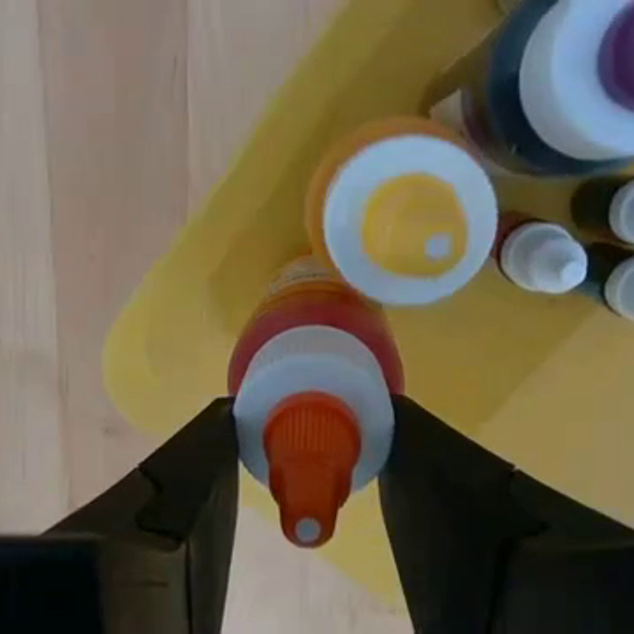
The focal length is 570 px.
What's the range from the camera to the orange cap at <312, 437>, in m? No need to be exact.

~0.09 metres

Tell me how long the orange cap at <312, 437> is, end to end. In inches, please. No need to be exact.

~1 inch

